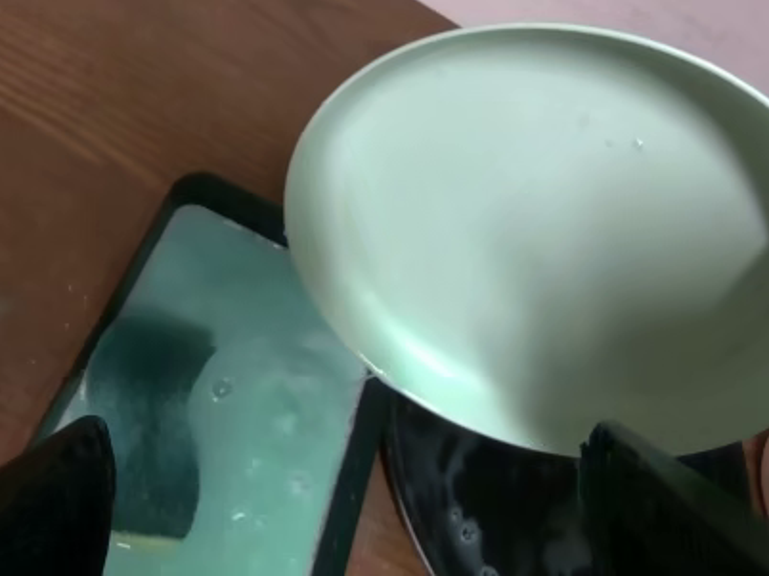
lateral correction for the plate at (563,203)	right
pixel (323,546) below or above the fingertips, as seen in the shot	below
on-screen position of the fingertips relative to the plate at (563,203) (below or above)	below
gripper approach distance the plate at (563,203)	0.127 meters
